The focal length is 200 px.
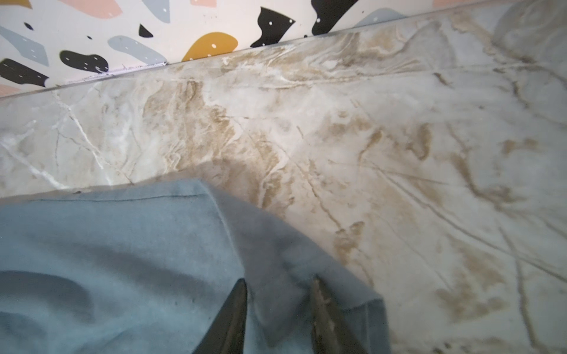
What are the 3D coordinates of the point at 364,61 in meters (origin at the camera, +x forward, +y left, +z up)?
(0.118, -0.050, 0.063)

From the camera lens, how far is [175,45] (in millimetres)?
174

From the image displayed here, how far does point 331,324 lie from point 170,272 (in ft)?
0.312

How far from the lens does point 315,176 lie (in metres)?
0.111

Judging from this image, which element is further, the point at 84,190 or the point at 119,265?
the point at 84,190

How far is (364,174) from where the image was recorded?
0.343ft

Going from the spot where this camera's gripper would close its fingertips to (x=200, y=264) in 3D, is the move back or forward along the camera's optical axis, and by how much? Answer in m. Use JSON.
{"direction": "forward", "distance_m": 0.019}

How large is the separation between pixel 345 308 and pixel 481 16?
15.6 centimetres

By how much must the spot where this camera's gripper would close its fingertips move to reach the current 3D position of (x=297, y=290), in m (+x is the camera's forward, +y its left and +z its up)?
(0.001, -0.010, -0.002)

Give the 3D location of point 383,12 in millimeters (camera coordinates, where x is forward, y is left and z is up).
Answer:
(135, -70, 104)

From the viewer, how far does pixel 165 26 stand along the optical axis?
158 millimetres

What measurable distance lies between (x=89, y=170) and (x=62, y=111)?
78 mm

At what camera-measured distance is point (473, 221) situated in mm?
88

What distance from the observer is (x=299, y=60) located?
0.130 meters

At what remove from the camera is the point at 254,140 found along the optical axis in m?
0.127

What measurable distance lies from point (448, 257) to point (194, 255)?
0.417ft

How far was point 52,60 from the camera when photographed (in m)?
0.200

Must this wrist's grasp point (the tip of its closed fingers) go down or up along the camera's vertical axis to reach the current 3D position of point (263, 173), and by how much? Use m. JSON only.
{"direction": "up", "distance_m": 0.051}

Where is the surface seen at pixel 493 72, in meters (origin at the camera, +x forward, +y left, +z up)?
(0.098, -0.105, 0.047)

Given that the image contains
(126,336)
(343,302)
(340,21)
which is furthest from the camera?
(340,21)

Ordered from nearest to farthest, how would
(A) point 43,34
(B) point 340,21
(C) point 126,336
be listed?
(C) point 126,336, (B) point 340,21, (A) point 43,34

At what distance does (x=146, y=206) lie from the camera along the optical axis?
131 millimetres

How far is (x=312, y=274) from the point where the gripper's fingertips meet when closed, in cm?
1.8

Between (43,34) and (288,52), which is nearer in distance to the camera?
(288,52)

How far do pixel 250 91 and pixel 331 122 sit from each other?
59 millimetres

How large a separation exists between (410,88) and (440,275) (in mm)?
88

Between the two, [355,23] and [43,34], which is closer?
[355,23]
